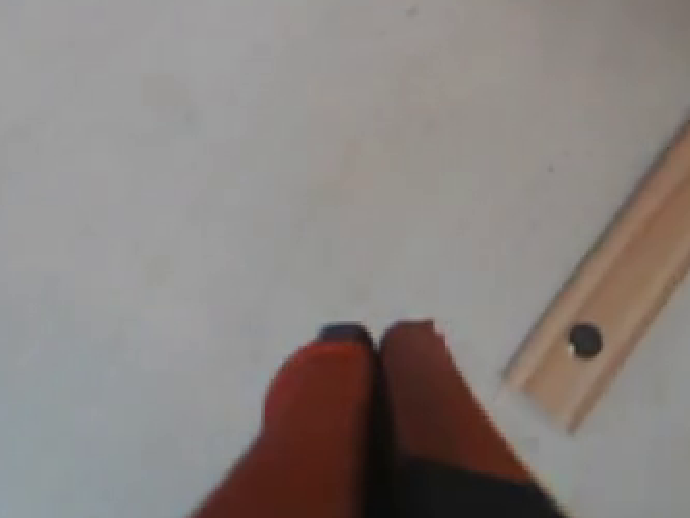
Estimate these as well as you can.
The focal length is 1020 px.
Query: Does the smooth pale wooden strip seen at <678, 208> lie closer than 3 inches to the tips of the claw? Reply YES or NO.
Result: NO
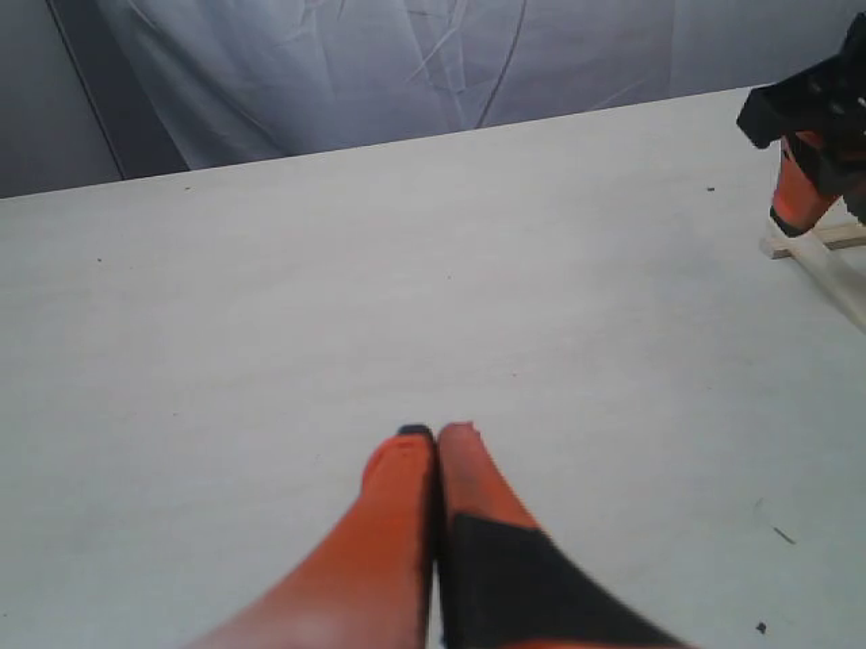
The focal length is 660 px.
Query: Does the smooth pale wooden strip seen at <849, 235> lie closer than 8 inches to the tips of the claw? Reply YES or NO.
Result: NO
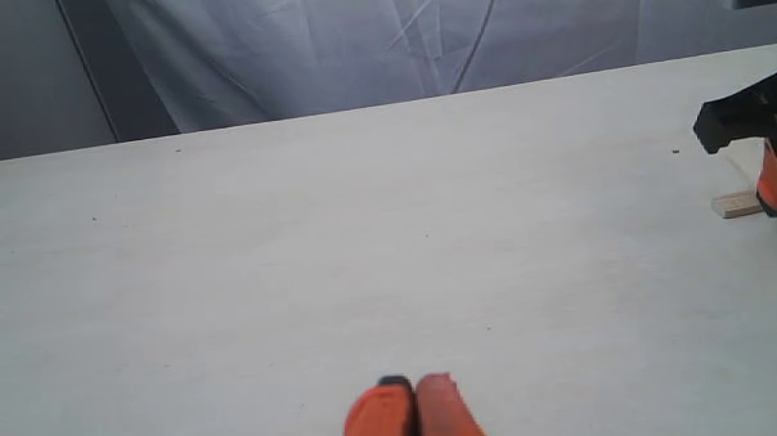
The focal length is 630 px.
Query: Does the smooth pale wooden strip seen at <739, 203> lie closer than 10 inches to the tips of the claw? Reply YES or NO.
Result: NO
